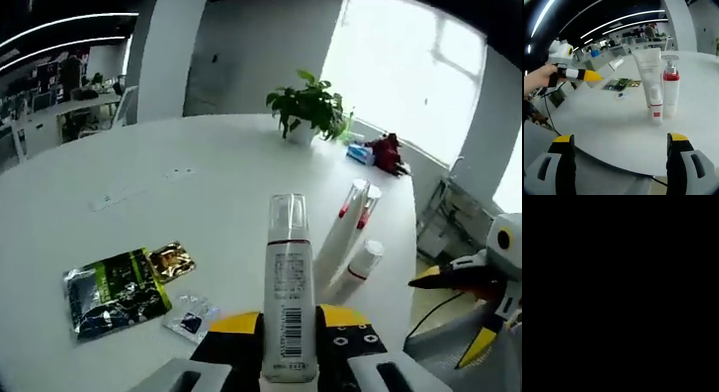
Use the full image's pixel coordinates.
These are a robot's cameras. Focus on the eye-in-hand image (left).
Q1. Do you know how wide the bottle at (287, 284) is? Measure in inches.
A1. 1.1 inches.

